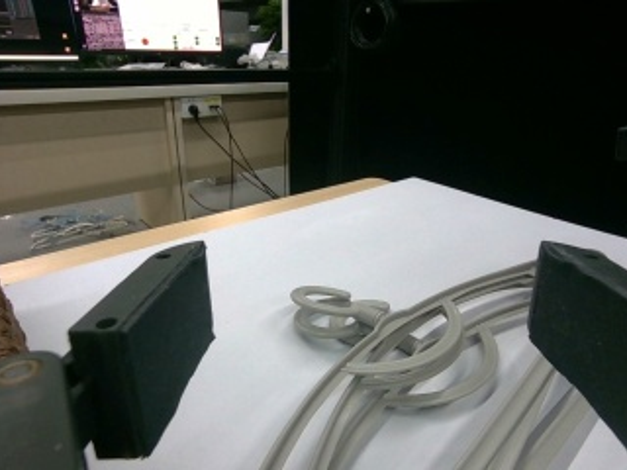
What's the distance from my viewpoint to the spot at pixel column 512, row 384 (cm)? Roughly is fine.
29
Between the spot at pixel column 533, row 151 and the spot at pixel column 353, row 165, which is at greater depth?
spot at pixel column 353, row 165
Which of the spot at pixel column 326, row 81 and the spot at pixel column 592, row 190 is at the front, depth-wise?
spot at pixel column 592, row 190
Compare the spot at pixel column 400, row 104 with the spot at pixel column 240, row 183: which one is closer to the camera?
spot at pixel column 400, row 104
